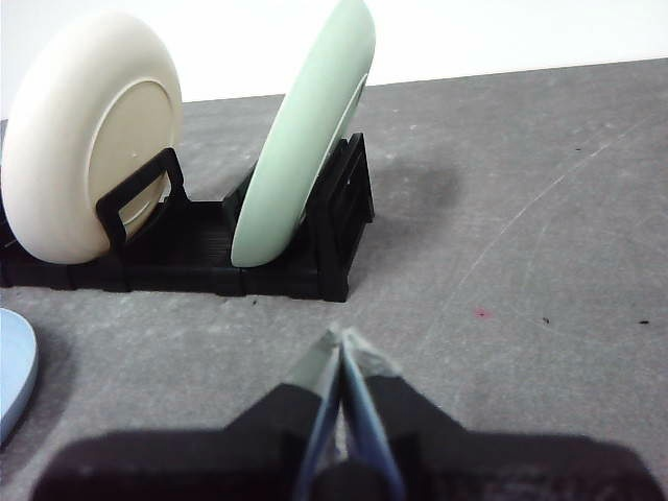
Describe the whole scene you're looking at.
A black rack stands on a dark grey surface, holding a cream plate on the left and a pale green plate on the right. Part of a light blue object with a rounded edge shows at the left edge of the view, and my gripper is at the bottom. The right side of the surface is mostly clear, with a few small marks, and the background is white.

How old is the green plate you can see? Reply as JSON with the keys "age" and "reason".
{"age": null, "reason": "The photo doesn't show how old the plate is, so I can't tell."}

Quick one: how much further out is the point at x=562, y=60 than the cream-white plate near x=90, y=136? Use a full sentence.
Depth-wise, the point at x=562, y=60 exceeds the cream-white plate near x=90, y=136 by 37.9 cm.

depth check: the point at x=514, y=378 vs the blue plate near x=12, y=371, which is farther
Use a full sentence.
Between the blue plate near x=12, y=371 and the point at x=514, y=378, the one that lies farther from the camera is the blue plate near x=12, y=371.

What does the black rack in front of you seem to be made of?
Probably black plastic

